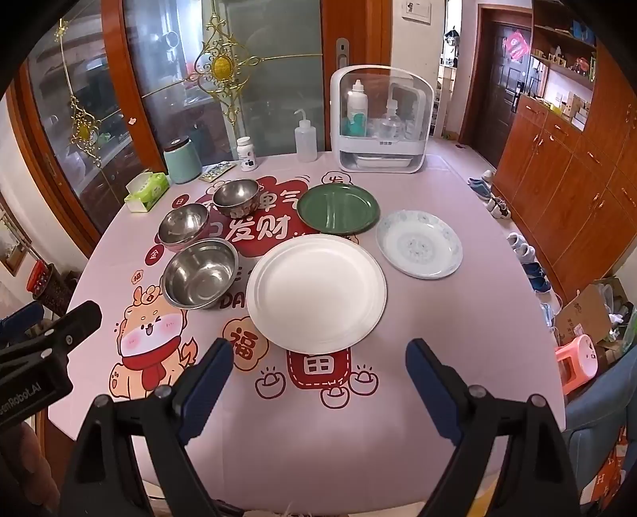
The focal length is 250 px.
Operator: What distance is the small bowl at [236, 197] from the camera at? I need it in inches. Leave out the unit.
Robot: 20.7
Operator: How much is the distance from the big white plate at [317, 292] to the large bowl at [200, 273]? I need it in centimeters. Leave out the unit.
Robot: 22.9
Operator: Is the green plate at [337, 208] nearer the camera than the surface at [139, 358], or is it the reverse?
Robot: surface at [139, 358]
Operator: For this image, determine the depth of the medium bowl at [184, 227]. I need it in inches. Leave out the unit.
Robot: 18.3
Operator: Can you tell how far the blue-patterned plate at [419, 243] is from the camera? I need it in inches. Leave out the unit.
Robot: 18.0
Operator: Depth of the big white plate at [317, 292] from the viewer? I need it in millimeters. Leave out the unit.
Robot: 407
